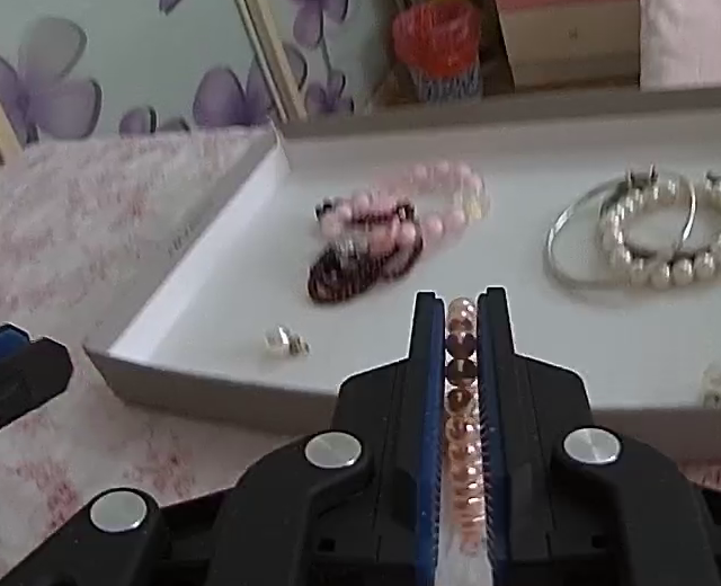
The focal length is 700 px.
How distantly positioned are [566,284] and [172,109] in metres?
1.258

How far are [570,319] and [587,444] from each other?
0.681 ft

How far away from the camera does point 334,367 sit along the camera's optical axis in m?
0.298

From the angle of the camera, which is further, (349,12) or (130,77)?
(349,12)

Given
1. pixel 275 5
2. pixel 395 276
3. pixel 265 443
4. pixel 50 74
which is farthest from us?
pixel 275 5

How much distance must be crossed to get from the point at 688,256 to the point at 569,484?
0.222m

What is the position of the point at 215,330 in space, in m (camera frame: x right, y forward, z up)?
(-0.072, 0.342, -0.020)

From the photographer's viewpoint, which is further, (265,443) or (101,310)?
(101,310)

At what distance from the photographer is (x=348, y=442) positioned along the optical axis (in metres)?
0.080

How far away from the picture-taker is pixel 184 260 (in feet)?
1.192

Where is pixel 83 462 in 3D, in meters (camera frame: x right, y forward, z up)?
(-0.127, 0.297, -0.082)

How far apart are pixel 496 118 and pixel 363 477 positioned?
326 millimetres

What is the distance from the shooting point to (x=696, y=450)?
0.645 ft

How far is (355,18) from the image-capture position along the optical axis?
6.547 feet

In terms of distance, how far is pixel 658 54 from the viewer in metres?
1.048

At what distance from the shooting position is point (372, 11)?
209.6 centimetres

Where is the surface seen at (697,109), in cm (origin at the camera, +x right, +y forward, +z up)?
(17.4, 32.0, 9.0)

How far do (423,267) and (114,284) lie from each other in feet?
0.640

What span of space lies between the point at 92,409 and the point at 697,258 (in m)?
0.284

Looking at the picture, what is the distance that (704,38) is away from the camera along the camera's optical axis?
101.9cm

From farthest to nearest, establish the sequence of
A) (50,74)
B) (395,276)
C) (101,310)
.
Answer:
1. (50,74)
2. (101,310)
3. (395,276)

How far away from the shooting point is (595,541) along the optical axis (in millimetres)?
67

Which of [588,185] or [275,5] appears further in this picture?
[275,5]
